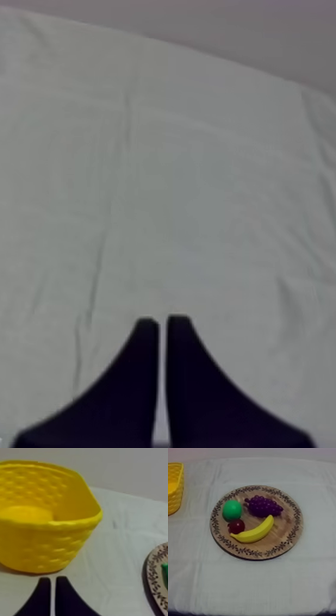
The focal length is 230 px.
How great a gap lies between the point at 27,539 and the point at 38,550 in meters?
0.029

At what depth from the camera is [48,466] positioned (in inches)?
19.26

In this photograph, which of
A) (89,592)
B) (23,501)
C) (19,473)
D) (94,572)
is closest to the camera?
(89,592)

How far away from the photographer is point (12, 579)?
0.351 m

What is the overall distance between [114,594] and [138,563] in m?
0.115

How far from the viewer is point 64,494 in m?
0.507

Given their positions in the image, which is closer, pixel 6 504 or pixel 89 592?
pixel 89 592

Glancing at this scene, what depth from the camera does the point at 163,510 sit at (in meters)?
0.725

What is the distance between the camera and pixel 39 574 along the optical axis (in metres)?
0.373

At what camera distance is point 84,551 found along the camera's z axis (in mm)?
458

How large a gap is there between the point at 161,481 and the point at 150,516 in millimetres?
163

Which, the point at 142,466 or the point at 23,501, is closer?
the point at 23,501

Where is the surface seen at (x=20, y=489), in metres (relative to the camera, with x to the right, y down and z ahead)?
(-0.141, -0.096, 0.495)

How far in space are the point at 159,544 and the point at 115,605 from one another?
24.8 centimetres

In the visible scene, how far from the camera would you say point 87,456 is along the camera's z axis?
2.198 ft

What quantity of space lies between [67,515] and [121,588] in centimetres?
19.0

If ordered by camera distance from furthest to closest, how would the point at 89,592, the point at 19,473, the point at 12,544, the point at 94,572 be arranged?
the point at 19,473 → the point at 94,572 → the point at 89,592 → the point at 12,544

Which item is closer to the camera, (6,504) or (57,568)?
(57,568)

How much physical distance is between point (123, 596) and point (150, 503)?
43.6cm

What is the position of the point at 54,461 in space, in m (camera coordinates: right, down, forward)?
(-0.086, -0.214, 0.664)

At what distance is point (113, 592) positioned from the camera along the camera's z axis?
38.6 cm

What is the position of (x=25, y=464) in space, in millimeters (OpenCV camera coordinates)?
(-123, -149, 472)

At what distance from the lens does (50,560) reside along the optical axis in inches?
13.79
